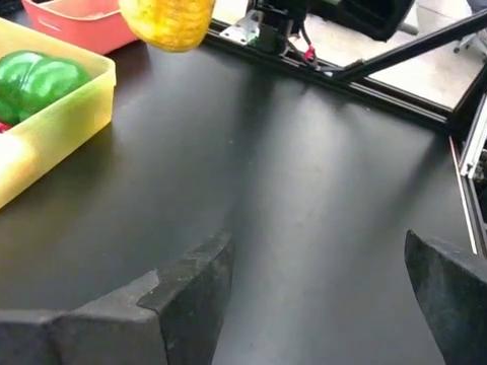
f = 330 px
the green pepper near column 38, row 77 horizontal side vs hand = left
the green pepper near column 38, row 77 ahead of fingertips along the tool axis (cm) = 20.5
